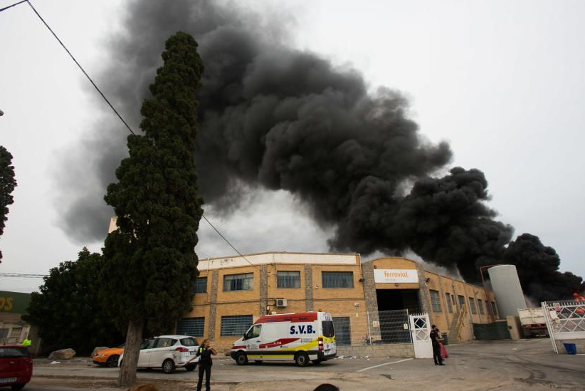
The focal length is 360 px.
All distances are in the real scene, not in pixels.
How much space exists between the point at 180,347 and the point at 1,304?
953 inches

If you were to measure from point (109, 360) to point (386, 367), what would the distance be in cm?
1353

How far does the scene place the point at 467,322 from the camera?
34.1 metres

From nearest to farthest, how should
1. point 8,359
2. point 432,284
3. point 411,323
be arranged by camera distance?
point 8,359 < point 411,323 < point 432,284

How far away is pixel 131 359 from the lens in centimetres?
1177

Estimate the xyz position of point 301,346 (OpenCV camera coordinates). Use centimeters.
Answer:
(41, 678, 1596)

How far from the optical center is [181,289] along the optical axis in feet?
41.3

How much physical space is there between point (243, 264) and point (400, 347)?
13.3 metres

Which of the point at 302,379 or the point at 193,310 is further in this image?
the point at 193,310

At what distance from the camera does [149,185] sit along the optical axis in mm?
13004

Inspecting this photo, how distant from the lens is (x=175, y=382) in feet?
40.3

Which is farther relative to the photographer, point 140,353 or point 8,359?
point 140,353

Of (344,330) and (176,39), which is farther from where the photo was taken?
(344,330)

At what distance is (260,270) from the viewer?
88.0 ft

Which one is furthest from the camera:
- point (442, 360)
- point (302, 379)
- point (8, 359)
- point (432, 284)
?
point (432, 284)

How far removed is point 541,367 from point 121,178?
15.9 m

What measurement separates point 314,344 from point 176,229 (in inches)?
314

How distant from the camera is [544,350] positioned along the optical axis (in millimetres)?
17327

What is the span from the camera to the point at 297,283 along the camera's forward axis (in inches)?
1059

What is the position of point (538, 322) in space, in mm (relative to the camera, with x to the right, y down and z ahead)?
(20575, 10622, 28927)

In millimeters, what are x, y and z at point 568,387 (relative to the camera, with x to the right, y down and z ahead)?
(6372, 4435, 7943)

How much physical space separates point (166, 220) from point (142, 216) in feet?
2.53

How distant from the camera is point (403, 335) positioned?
61.1ft
